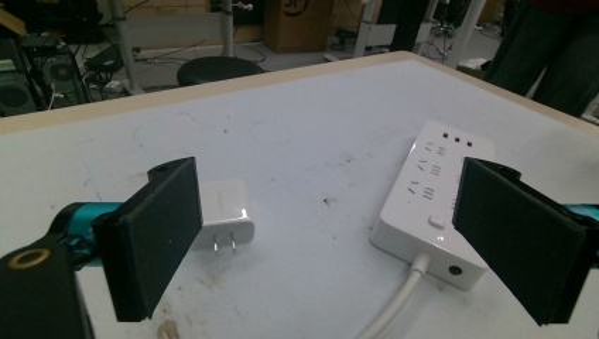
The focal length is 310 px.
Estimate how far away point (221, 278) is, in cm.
21.8
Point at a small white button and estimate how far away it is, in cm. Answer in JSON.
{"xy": [435, 221], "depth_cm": 24.6}
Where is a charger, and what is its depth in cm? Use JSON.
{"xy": [228, 229], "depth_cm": 22.6}
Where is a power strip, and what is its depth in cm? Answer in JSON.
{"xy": [413, 230], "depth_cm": 23.7}
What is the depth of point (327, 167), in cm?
33.8
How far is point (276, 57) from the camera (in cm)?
256.3
